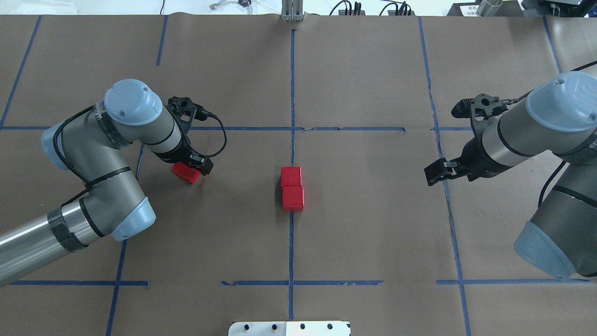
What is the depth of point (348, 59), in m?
0.980
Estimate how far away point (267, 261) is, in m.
0.771
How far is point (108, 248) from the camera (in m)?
0.782
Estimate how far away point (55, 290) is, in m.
0.743
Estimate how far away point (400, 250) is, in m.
0.787
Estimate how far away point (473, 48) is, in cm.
99.1
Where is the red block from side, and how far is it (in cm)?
(293, 196), 77.9 cm
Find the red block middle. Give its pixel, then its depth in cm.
(290, 175), 79.4 cm
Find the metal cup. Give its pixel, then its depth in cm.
(486, 8), 107.8 cm
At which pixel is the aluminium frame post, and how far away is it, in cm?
(292, 10), 99.2 cm
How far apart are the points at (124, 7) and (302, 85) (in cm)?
77.3
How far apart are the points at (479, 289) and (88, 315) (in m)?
0.893
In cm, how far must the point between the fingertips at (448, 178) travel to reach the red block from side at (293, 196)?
34.5
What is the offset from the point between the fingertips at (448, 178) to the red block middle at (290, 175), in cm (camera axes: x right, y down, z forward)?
-33.7, -0.4, 10.4
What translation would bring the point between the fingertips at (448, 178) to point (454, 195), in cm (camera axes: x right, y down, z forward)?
7.8, 4.7, 13.8
